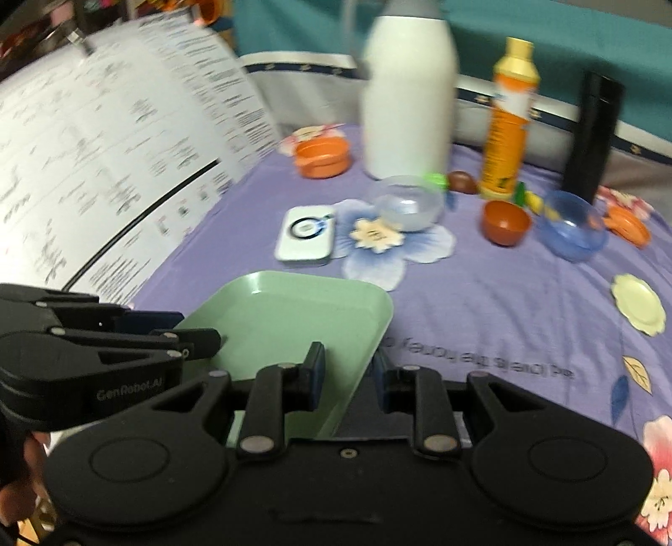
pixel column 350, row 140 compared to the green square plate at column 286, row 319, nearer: the green square plate at column 286, row 319
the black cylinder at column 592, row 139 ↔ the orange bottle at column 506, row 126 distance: 13 cm
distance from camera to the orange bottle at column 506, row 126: 33 cm
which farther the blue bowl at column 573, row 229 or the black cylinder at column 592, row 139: the blue bowl
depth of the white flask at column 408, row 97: 36 cm
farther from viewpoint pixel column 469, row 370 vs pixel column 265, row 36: pixel column 265, row 36
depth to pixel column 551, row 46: 27 cm
